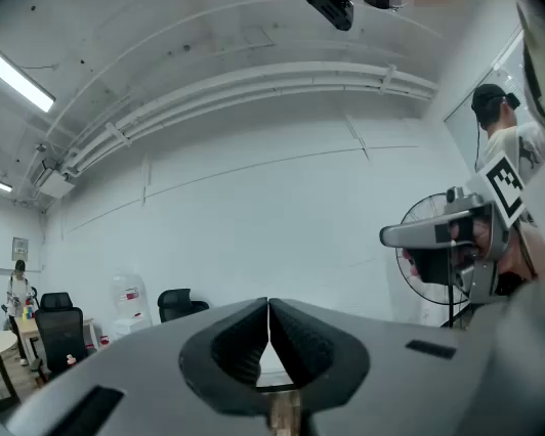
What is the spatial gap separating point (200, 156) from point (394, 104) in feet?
8.78

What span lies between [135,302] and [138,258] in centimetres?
48.8

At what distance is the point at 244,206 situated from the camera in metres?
1.39

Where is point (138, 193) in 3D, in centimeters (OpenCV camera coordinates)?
(-166.7, -30.8, 155.7)

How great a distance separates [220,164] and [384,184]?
5.469 ft

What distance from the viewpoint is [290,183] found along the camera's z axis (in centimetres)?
139.7

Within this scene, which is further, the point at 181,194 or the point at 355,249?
the point at 181,194

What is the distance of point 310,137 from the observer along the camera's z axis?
149.7 cm

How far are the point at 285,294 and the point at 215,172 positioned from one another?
1.33 metres

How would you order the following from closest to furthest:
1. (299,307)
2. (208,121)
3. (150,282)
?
(299,307) < (150,282) < (208,121)

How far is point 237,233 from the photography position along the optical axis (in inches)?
52.60

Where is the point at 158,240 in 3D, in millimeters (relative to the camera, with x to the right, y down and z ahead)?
(-1203, 231, 1398)

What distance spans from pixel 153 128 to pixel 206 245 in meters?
1.42

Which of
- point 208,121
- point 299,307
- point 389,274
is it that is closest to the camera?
point 299,307

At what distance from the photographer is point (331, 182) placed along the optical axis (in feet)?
4.50

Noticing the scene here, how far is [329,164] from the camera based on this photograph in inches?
55.62

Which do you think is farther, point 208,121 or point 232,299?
point 208,121

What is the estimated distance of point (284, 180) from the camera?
1409mm

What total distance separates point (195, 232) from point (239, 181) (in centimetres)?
65.0

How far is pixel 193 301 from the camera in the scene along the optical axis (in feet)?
3.78

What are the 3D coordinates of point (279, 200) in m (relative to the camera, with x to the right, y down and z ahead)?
(0.060, -0.160, 1.371)

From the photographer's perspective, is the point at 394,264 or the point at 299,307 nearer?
the point at 299,307

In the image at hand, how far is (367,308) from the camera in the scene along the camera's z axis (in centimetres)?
110.3
